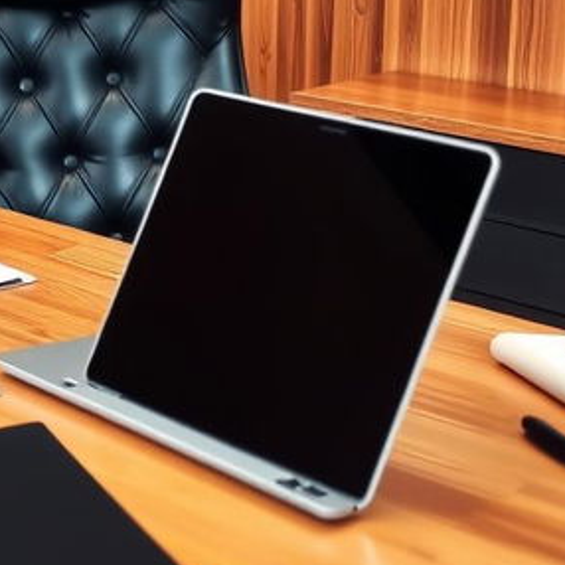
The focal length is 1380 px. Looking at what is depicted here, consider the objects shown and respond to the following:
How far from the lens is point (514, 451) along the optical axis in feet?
3.79

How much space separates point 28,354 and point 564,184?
5.32ft

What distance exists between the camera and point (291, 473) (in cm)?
107

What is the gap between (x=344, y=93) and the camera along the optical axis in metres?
3.08

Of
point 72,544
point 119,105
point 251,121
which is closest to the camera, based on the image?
point 72,544

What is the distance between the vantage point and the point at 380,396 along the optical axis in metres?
1.03

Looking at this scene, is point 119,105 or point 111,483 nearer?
point 111,483

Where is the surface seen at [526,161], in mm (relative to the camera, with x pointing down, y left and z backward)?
(-239, -478, -2741)

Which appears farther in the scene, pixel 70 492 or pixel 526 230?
pixel 526 230

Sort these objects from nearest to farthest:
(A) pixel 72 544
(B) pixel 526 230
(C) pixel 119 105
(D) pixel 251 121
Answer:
1. (A) pixel 72 544
2. (D) pixel 251 121
3. (C) pixel 119 105
4. (B) pixel 526 230

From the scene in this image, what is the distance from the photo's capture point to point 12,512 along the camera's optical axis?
0.99 m

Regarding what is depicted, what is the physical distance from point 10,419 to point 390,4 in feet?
8.01

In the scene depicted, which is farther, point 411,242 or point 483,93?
point 483,93

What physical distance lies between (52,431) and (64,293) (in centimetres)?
38

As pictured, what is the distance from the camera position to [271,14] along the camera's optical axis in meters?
3.68

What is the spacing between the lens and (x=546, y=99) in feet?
10.2

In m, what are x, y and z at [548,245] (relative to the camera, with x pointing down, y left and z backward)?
(-0.07, -0.52, -2.76)

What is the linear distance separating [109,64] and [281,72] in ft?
4.93

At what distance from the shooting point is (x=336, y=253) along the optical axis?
108 centimetres

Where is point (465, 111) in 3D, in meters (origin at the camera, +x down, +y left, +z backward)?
(-0.36, -0.38, -2.91)

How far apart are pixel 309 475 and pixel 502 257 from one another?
1832mm

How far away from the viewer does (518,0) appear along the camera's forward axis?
3.20 meters

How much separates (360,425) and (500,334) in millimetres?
414
